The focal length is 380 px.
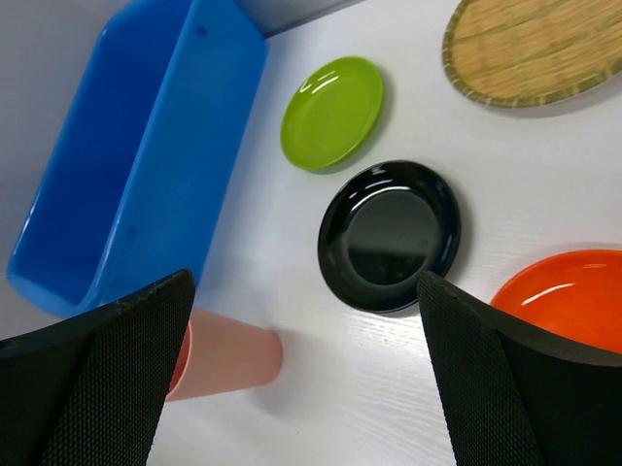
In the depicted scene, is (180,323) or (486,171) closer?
(180,323)

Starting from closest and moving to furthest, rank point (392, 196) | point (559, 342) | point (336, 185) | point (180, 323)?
point (559, 342) → point (180, 323) → point (392, 196) → point (336, 185)

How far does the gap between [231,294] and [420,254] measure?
26.0cm

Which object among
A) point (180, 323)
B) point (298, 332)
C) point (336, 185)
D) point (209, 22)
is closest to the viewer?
point (180, 323)

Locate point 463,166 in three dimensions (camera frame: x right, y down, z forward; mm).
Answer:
(132, -59, 350)

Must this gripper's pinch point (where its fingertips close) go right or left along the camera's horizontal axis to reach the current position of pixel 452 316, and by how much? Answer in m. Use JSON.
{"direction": "right", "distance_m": 0.044}

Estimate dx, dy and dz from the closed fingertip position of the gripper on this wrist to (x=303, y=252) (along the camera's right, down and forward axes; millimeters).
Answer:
(-12, 7, 288)

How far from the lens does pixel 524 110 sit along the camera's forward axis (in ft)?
1.083

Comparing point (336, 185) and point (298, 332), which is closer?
point (298, 332)

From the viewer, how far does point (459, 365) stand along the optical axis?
10.5 cm

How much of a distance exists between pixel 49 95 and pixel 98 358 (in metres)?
0.785

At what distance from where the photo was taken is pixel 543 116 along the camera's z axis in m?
0.319

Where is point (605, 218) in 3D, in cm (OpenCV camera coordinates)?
(20.5, -0.8, 27.0)

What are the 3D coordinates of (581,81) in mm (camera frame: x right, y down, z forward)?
(203, -116, 292)

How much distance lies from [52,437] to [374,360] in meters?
0.302

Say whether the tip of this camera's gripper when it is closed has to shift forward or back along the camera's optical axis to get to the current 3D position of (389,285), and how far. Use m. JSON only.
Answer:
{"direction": "forward", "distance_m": 0.199}

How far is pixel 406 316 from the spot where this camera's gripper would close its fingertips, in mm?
216

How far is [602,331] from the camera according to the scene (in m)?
0.250

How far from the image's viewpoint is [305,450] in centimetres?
36.0

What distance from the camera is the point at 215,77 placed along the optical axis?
51.9 centimetres

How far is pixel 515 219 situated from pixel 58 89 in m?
0.783

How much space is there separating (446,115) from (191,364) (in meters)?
0.328

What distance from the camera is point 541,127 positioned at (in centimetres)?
31.7

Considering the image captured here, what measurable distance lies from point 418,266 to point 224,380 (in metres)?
0.203

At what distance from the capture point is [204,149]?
518mm

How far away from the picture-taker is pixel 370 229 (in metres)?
0.383

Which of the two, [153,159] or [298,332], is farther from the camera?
[153,159]
